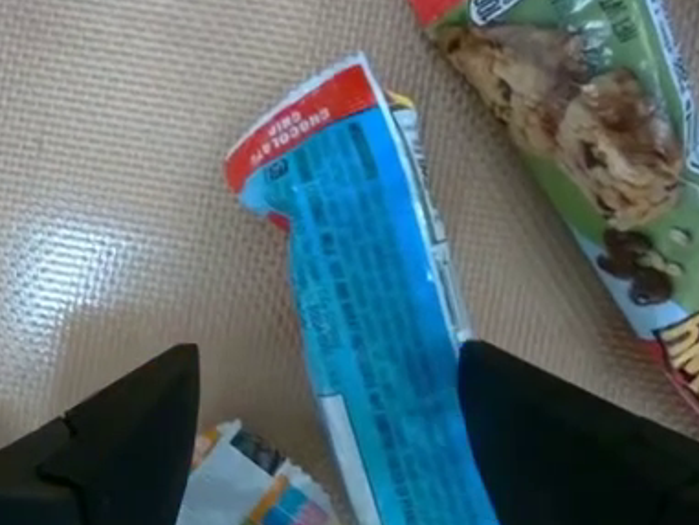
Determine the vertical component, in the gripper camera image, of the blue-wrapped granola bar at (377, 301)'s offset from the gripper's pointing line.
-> 1.1 centimeters up
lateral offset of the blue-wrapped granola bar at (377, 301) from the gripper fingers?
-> 0.8 centimeters right
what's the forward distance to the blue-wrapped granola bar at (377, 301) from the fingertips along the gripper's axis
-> 0.7 centimeters
